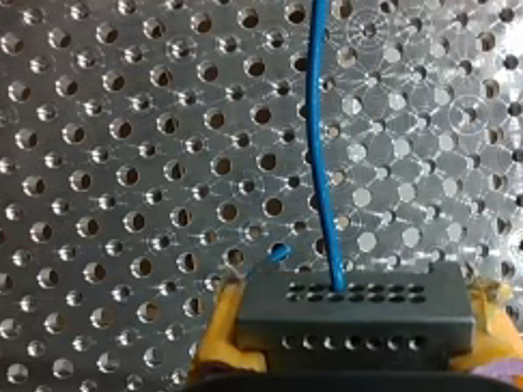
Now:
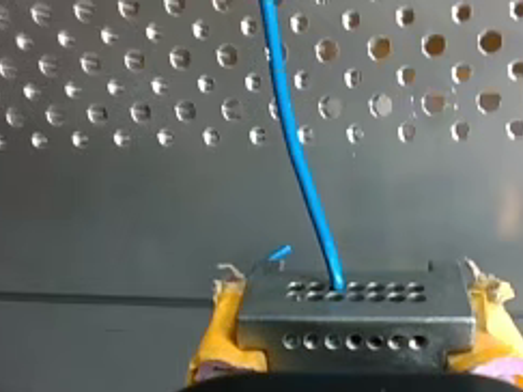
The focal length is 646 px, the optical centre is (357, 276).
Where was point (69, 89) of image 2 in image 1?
out of view
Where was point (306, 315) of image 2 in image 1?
moved
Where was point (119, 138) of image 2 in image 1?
out of view
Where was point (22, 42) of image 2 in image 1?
out of view
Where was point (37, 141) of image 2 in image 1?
out of view
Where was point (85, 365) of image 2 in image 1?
out of view
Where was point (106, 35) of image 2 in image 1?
out of view
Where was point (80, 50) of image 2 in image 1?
out of view
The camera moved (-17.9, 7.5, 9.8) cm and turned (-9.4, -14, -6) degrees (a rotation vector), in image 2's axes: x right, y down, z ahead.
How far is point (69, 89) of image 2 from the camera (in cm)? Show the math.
In image 1: out of view, so can't triangulate
Depth by eye ≈ 28.3 cm
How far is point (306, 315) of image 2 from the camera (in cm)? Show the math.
In image 1: it moved, so can't triangulate
Depth by eye ≈ 12.1 cm
